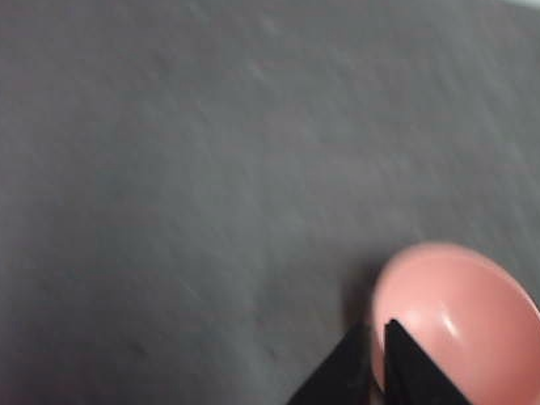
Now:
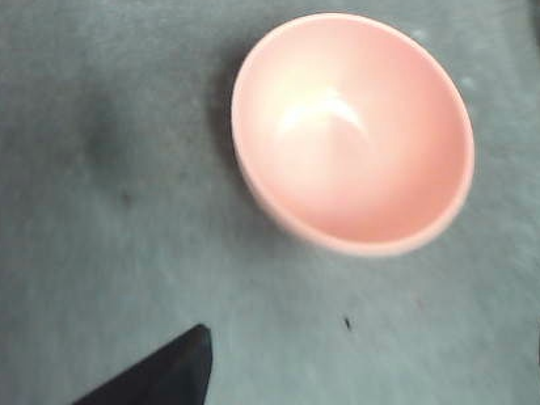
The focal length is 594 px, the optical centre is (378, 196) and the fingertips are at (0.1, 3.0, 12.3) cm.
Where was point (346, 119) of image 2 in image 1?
[451, 334]
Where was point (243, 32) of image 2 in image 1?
[376, 254]
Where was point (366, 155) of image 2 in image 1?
[464, 365]
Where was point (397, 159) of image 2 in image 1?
[490, 372]
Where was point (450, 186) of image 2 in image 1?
[534, 396]
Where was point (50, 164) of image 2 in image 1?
[222, 321]
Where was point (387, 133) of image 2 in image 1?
[484, 350]
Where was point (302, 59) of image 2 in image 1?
[424, 277]
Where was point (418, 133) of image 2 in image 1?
[510, 354]
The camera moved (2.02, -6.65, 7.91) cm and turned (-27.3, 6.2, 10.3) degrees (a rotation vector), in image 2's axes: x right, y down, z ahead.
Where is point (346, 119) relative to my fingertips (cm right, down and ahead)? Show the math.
Match in image 1: (451, 334)
Lens distortion: small
With the camera's turn undone = (451, 334) rotated by (27.3, -6.2, -10.3) degrees = (383, 37)
Shift in y = 37 − 119 = -82 px
Pixels from centre = 37 − 196 = -159 px
Depth = (focal length × move down − pixels from centre × move ahead) / shift = (594 × (-6.65) − (-159) × 7.91) / (-82) = (-3950.1 − (-1257.69)) / (-82) = -2692.41 / (-82) = 32.8 cm
Right of the camera = (x − centre x) × depth / focal length = (346 − 378) × 32.8 / 594 = -1.8 cm
Down from the camera = (y − centre y) × depth / focal length = (119 − 196) × 32.8 / 594 = -4.3 cm
Offset = (right, down, depth) − fingertips = (-1.8, -4.3, 32.8) − (0.1, 3.0, 12.3) = (-1.9, -7.3, 20.5) cm
Between the fingers? no
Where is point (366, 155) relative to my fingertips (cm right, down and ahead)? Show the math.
Match in image 1: (464, 365)
Lens distortion: small
With the camera's turn undone = (464, 365) rotated by (27.3, -6.2, -10.3) degrees = (400, 65)
Shift in y = 65 − 155 = -90 px
Pixels from centre = 65 − 196 = -131 px
Depth = (focal length × move down − pixels from centre × move ahead) / shift = (594 × (-6.65) − (-131) × 7.91) / (-90) = (-3950.1 − (-1036.21)) / (-90) = -2913.89 / (-90) = 32.4 cm
Right of the camera = (x − centre x) × depth / focal length = (366 − 378) × 32.4 / 594 = -0.7 cm
Down from the camera = (y − centre y) × depth / focal length = (155 − 196) × 32.4 / 594 = -2.2 cm
Offset = (right, down, depth) − fingertips = (-0.7, -2.2, 32.4) − (0.1, 3.0, 12.3) = (-0.8, -5.2, 20.1) cm
Between the fingers? no
